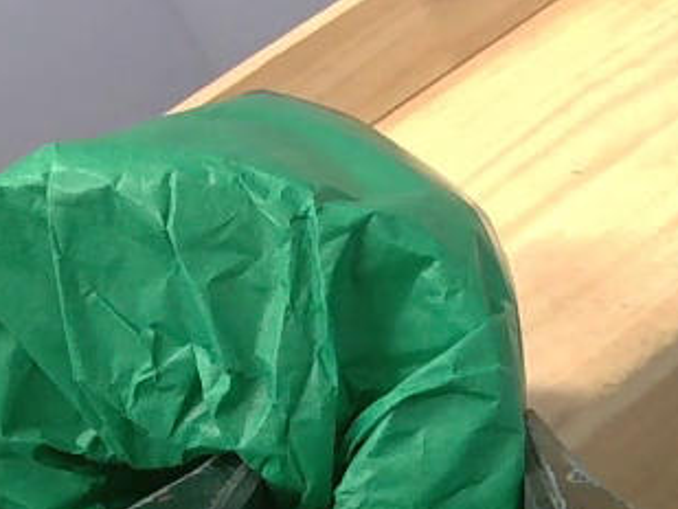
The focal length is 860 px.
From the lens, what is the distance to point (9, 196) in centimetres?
12.5

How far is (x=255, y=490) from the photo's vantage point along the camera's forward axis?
0.10m

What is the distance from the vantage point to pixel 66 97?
1.831 feet

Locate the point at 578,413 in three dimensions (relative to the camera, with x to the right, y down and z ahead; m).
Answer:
(0.071, 0.047, 0.248)

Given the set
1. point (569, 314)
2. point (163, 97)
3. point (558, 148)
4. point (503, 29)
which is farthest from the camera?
point (163, 97)

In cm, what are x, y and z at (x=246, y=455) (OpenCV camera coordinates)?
(-1.2, 2.7, 11.5)

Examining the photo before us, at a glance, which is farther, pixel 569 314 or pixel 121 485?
pixel 569 314

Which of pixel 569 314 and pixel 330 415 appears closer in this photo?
pixel 330 415

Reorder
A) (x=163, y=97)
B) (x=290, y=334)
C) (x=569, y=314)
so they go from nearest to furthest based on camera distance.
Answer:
(x=290, y=334)
(x=569, y=314)
(x=163, y=97)

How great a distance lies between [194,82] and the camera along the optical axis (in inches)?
24.02

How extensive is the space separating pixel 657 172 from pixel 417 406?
0.22m

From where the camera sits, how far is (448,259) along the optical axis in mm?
118

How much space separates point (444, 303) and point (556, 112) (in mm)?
253

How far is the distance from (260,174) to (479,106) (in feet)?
0.88

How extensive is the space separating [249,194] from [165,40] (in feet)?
1.62

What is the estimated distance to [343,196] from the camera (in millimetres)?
118

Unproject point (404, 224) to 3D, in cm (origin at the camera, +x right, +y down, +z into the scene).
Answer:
(0.9, -0.4, 11.6)

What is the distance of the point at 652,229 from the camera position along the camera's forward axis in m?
0.28

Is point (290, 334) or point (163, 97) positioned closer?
point (290, 334)

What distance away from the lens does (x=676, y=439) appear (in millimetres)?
457

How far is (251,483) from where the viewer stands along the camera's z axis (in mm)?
104

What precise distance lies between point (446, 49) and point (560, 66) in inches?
2.10

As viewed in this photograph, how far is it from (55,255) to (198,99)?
0.25 metres
